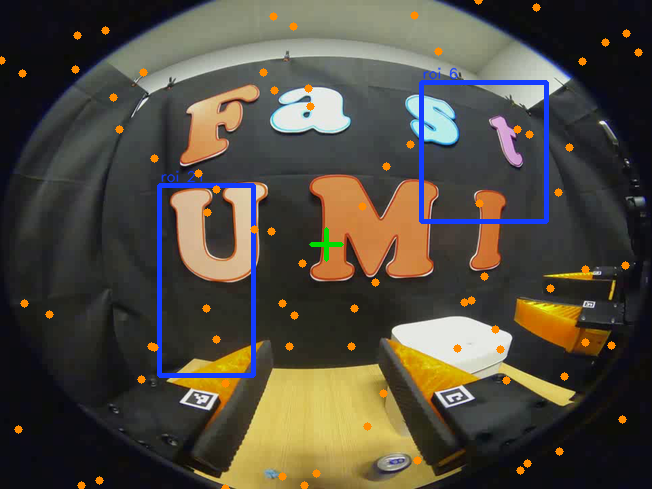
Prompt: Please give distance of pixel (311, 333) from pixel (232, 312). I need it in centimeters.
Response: 17.4 cm

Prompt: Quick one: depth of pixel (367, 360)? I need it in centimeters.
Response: 44.2 cm

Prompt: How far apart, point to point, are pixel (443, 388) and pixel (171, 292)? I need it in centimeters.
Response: 52.2 cm

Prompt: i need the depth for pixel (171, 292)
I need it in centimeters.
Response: 39.3 cm

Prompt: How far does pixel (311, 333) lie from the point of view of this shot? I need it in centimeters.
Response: 42.2 cm

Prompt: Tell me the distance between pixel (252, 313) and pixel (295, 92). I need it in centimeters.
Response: 56.8 cm

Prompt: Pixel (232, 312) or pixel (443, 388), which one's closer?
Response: Pixel (443, 388)

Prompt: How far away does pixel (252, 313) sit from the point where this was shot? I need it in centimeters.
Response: 41.1 cm

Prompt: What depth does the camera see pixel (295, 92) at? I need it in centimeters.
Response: 38.5 cm

